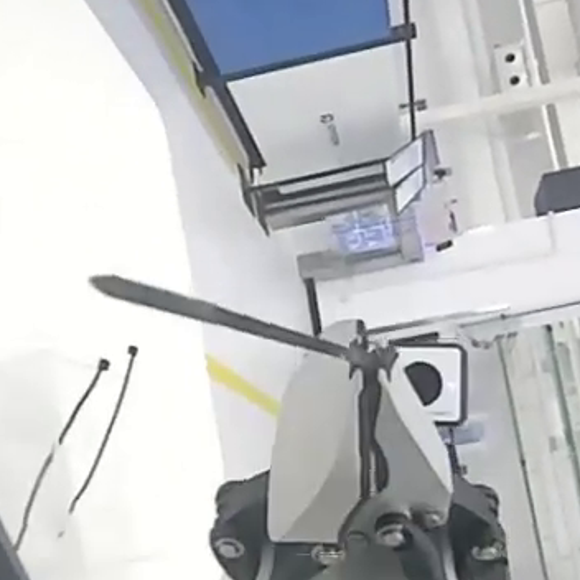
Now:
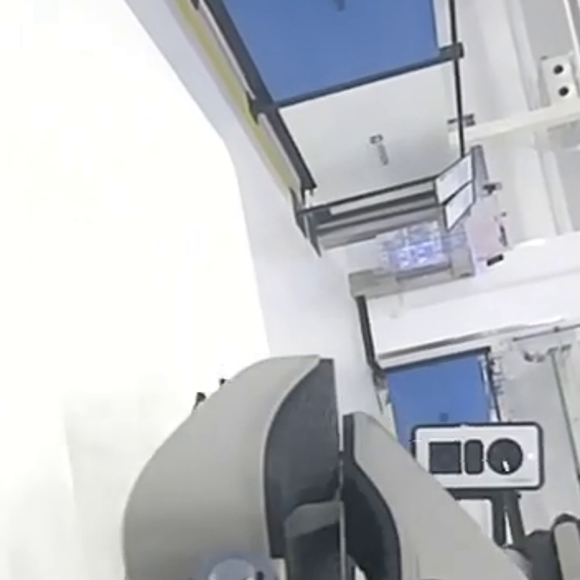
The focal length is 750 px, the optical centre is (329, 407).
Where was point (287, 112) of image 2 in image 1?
[236, 86]
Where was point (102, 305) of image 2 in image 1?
[6, 259]
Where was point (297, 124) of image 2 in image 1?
[246, 99]
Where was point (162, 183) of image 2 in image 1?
[82, 135]
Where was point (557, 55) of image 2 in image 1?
[509, 43]
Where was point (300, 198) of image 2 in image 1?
[249, 176]
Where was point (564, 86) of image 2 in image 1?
[515, 75]
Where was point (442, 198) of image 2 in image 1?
[392, 181]
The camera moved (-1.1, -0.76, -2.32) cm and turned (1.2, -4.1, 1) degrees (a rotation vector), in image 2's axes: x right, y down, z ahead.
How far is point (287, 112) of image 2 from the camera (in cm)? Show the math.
Same point in image 1: (236, 86)
Lens distortion: small
With the camera's turn undone = (236, 86) rotated by (-1.2, 4.1, -1) degrees = (285, 108)
Shift in y = 108 - 112 = -4 px, too small to triangulate
Estimated depth ≈ 308.5 cm
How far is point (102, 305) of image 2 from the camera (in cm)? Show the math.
Same point in image 1: (6, 259)
Lens distortion: small
With the camera's turn undone = (6, 259) rotated by (-1.2, 4.1, -1) degrees = (67, 284)
Shift in x = 67 - 102 = -35 px
Pixels from centre = 67 - 329 = -262 px
Depth = (focal length × move right - pixels from centre × move ahead) / shift = (750 × (-1.1) - (-262) × (-2.32)) / (-35) = (-825 - 607.84) / (-35) = -1432.84 / (-35) = 40.9 cm
